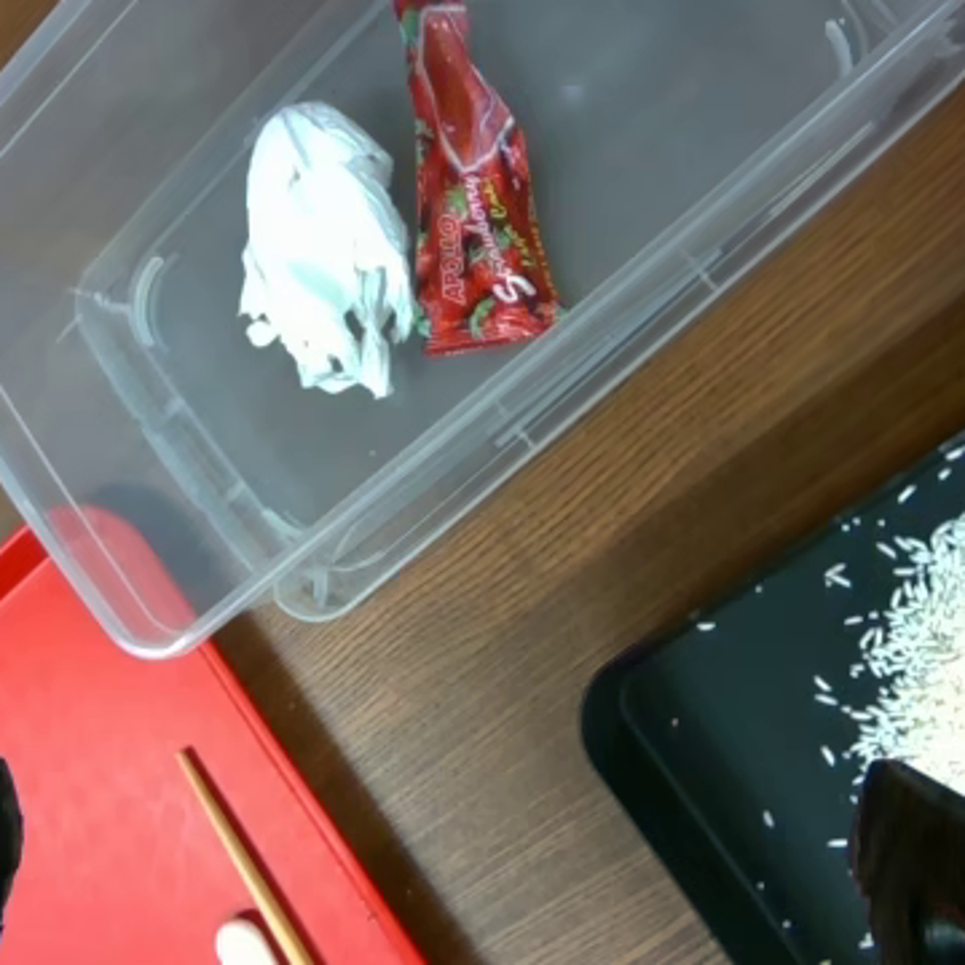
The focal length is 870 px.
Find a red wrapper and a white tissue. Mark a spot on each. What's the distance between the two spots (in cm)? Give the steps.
Red wrapper: pixel (486, 285), depth ~ 31.1 cm
White tissue: pixel (325, 245), depth ~ 31.9 cm
Gap in the image plane ~ 6.1 cm
Depth gap = 31.9 - 31.1 = 0.8 cm
Straight-line distance = sqrt(gap in the image plane**2 + depth gap**2) = sqrt(6.1**2 + 0.8**2) = 6.2 cm
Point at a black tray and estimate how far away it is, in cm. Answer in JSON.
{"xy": [706, 722], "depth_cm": 30.5}
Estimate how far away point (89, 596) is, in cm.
25.7
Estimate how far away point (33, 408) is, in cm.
29.0
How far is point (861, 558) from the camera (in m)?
0.290
